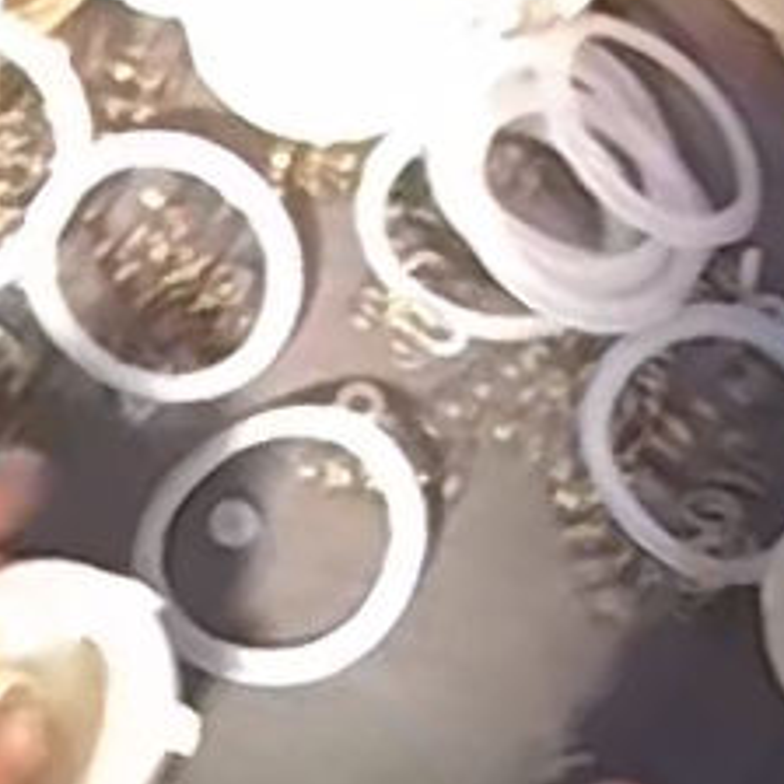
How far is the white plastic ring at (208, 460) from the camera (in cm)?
38.6
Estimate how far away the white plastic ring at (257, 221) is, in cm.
39.5
